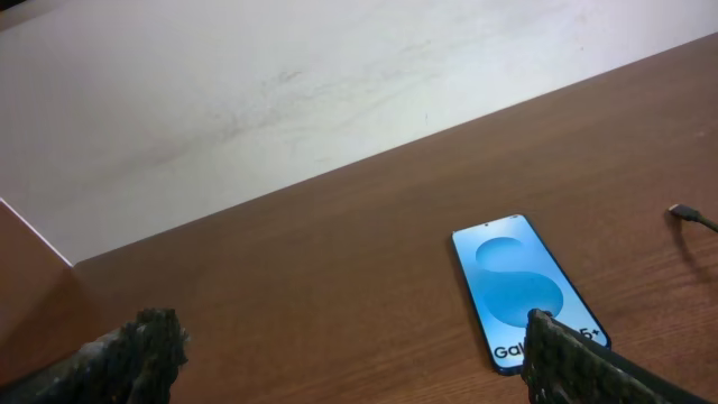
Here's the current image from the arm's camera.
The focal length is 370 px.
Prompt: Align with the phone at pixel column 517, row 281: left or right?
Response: right

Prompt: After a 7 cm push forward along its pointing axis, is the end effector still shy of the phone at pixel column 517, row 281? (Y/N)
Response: Y

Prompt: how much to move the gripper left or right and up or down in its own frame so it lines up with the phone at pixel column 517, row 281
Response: right by 13.0 cm; down by 11.6 cm

